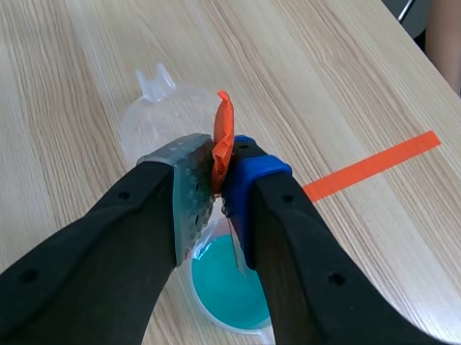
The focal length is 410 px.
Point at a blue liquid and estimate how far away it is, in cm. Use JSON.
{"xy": [231, 294], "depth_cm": 36.5}
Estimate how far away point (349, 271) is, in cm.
6.8
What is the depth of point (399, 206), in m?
0.434
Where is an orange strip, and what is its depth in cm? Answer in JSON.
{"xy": [403, 151], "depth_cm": 46.5}
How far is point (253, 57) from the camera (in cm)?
50.6
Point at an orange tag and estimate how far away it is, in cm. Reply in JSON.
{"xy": [224, 151], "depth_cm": 11.4}
